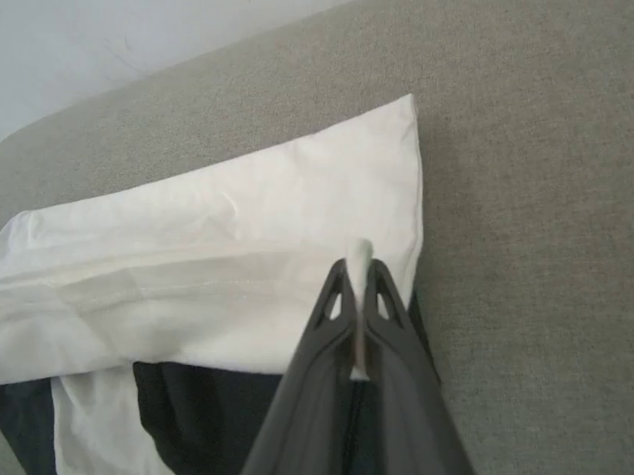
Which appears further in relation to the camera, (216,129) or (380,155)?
(216,129)

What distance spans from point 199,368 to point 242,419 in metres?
0.039

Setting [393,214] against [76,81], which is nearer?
[393,214]

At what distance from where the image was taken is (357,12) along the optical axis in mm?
344

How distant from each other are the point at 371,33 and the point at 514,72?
0.444ft

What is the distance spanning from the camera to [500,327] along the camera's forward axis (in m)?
0.170

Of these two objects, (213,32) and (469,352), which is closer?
(469,352)

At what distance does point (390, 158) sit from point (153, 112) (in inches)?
11.94

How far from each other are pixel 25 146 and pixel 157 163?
0.346 meters

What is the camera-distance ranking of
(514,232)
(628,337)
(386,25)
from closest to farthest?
1. (628,337)
2. (514,232)
3. (386,25)

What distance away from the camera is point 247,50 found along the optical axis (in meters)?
0.400

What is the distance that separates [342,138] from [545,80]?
0.435 feet

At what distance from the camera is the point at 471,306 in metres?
0.179

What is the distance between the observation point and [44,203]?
0.408 metres

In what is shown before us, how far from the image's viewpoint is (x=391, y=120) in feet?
0.738

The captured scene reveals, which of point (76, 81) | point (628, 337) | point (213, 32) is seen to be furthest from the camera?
point (76, 81)

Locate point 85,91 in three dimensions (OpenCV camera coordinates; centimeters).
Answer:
(-41.5, -26.5, 71.0)

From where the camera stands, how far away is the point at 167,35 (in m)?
0.583

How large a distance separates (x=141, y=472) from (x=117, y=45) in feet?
2.035

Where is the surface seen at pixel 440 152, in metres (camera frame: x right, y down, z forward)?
(0.075, -0.053, 0.224)

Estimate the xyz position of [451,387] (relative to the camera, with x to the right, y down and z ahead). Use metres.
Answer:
(0.061, 0.068, 0.170)

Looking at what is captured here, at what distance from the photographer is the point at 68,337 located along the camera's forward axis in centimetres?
21.3

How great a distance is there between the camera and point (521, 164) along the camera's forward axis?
198 millimetres
